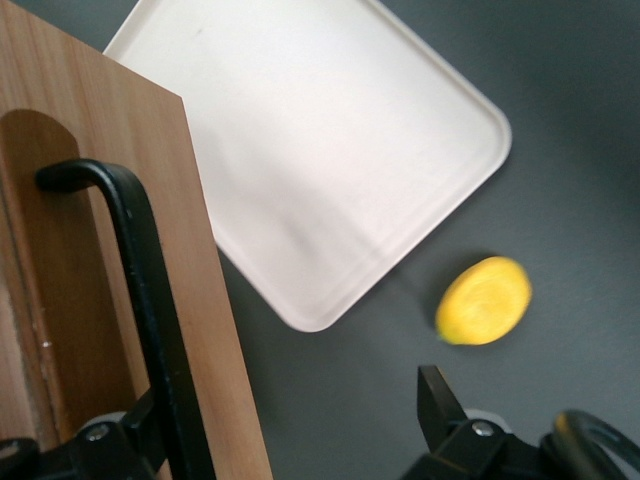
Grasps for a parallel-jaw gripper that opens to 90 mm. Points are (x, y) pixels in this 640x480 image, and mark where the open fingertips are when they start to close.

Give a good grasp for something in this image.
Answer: [[453, 256], [508, 335]]

